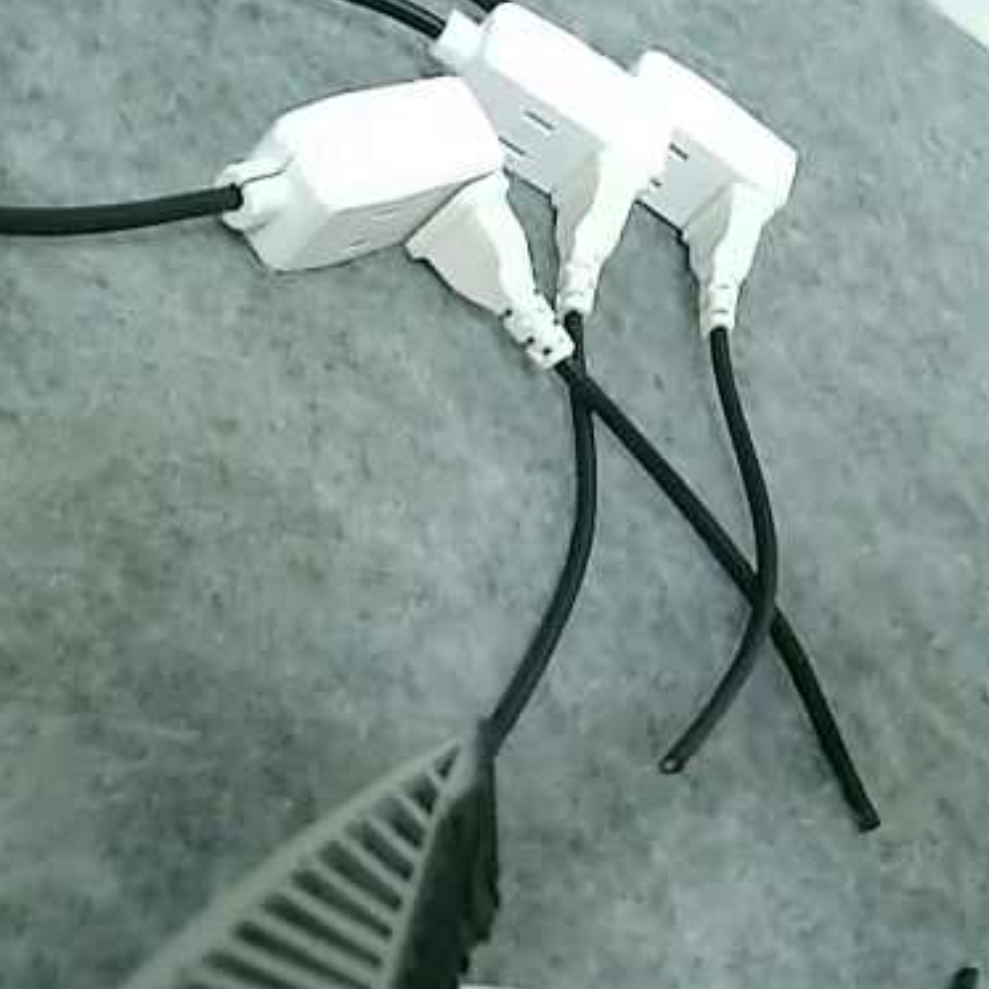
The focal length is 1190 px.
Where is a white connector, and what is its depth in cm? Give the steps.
Location: (351, 171)
Edges: (334, 98), (384, 247)
Apparent size = √((384 − 334)² + (247 − 98)²) = 157 px
True size ≈ 3.0 cm
Depth = focal length × true size ÷ apparent size = 1190 × 3.0 ÷ 157 = 22.7 cm
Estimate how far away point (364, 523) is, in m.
0.22
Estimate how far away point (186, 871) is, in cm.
17.3
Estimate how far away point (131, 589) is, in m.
0.18
